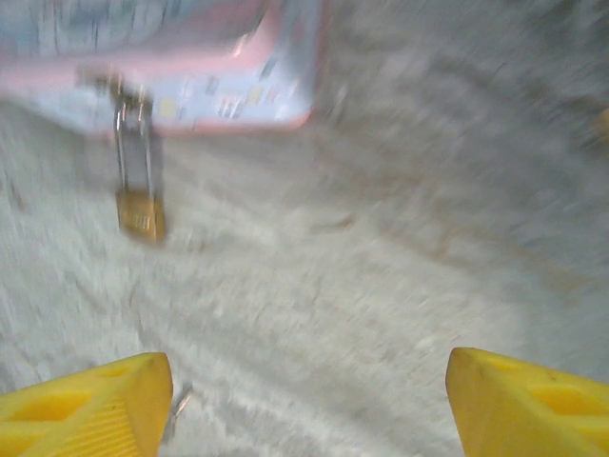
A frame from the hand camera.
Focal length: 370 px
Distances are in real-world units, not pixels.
line length the point at [280, 295] to the point at [401, 98] - 11.9 cm.
which farther the point at [353, 54] vs the point at [430, 295] - The point at [353, 54].
depth order the point at [375, 359] vs the point at [552, 393] - farther - The point at [375, 359].
Euclidean distance the point at [430, 295] to the point at [375, 359] - 3.9 cm.
the point at [280, 295] observed depth - 19.3 cm.
sensor-to-point at [401, 98] distance - 19.0 cm.
estimated depth of the point at [279, 348] - 18.9 cm.
